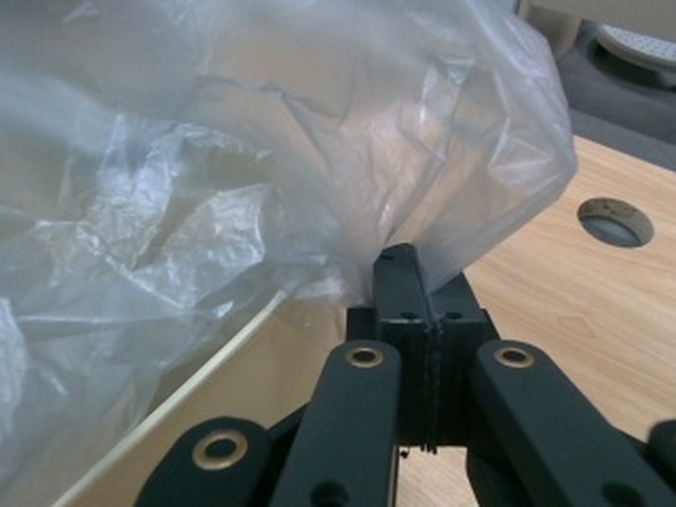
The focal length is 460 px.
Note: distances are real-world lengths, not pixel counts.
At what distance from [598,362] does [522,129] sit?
0.182 metres

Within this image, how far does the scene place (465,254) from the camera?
0.103m

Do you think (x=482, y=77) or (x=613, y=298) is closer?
(x=482, y=77)

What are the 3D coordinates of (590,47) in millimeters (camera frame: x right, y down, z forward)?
(996, -813, 1729)

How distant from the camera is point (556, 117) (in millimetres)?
103

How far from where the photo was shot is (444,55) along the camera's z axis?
0.356 ft

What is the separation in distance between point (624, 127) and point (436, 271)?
5.289 feet

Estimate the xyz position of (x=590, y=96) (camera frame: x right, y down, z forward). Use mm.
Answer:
(870, -542, 1512)

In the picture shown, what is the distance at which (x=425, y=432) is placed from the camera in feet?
0.265

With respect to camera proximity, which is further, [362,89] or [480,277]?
[480,277]

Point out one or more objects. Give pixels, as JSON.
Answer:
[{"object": "plastic bag", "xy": [241, 191]}]

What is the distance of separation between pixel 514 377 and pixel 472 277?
0.216 m

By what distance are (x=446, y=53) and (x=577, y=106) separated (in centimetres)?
163.0

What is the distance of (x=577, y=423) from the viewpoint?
5.4cm

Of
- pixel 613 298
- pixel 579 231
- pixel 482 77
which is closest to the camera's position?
pixel 482 77

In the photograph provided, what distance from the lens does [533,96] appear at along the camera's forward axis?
0.338ft

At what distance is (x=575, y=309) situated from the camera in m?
0.253

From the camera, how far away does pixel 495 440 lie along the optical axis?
6.5 cm
